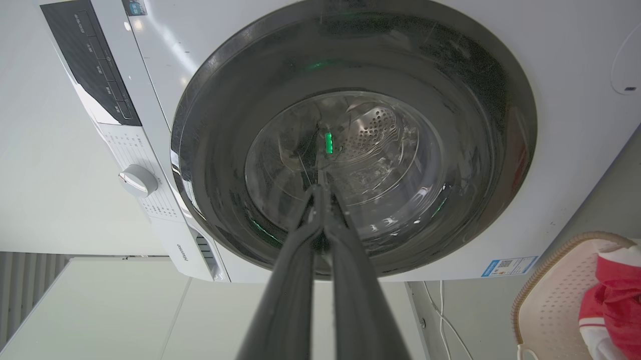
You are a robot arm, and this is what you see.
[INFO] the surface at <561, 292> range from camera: 40 cm
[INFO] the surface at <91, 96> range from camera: 34 cm
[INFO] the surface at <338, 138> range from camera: 38 cm
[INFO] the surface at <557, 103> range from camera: 32 cm
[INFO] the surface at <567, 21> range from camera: 26 cm
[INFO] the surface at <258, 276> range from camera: 52 cm
